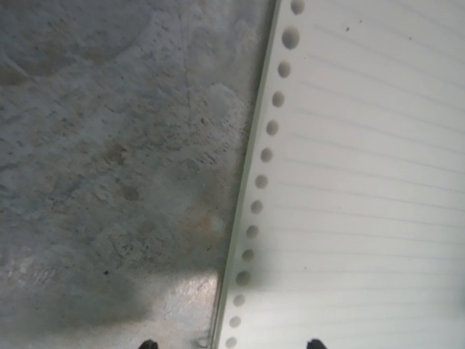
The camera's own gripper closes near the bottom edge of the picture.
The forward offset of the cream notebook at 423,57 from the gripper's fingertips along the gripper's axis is 6.6 cm.
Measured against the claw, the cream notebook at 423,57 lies right.
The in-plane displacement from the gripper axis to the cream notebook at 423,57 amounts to 8.2 cm to the right and 8.6 cm up.
